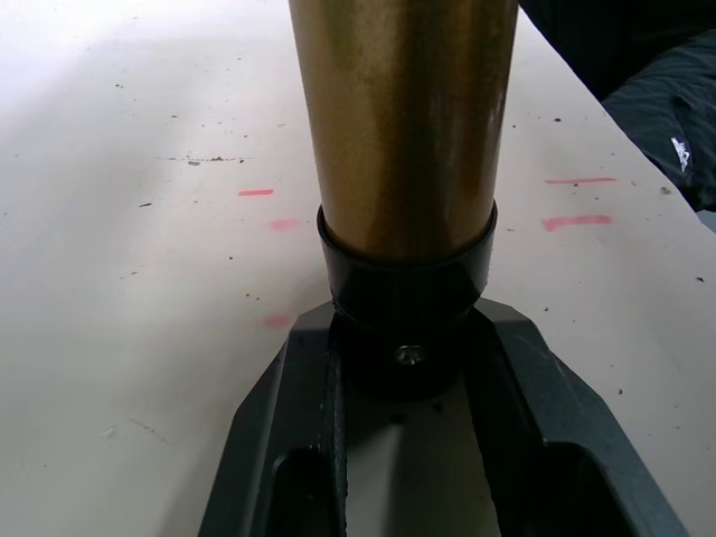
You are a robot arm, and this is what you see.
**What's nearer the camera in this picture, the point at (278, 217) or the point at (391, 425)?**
Closer: the point at (391, 425)

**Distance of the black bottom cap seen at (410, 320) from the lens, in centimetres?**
I'd estimate 7.1 cm.

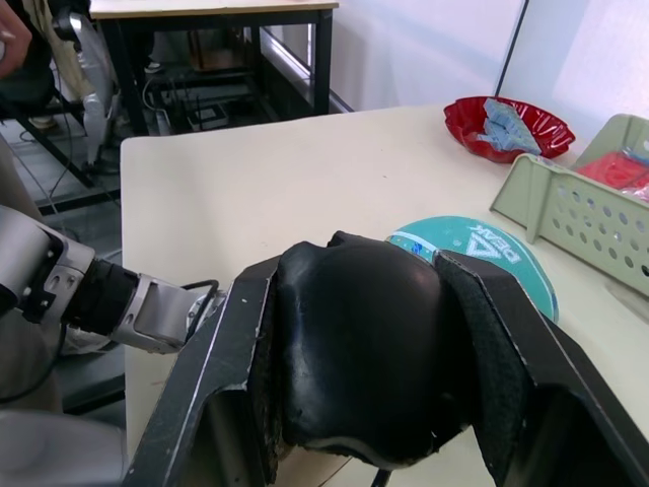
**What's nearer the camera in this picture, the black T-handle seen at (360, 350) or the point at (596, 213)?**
Closer: the black T-handle seen at (360, 350)

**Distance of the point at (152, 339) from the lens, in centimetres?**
I'd estimate 33.4 cm.

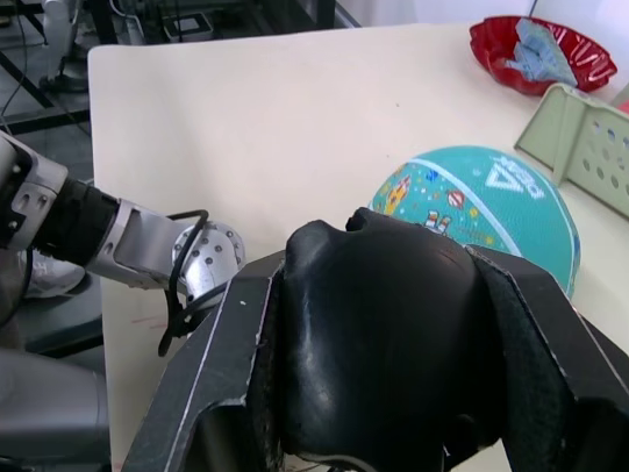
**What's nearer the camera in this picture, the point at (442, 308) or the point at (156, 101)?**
Closer: the point at (442, 308)

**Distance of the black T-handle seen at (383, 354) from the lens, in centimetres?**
I'd estimate 6.9 cm.

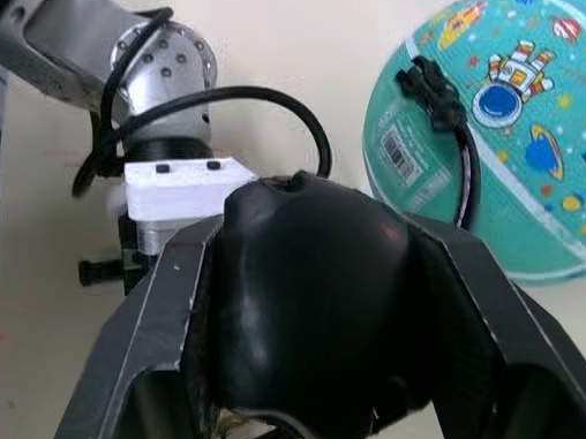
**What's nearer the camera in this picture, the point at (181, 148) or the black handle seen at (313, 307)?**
Closer: the black handle seen at (313, 307)

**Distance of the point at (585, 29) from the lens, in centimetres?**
I'd estimate 19.6 cm.

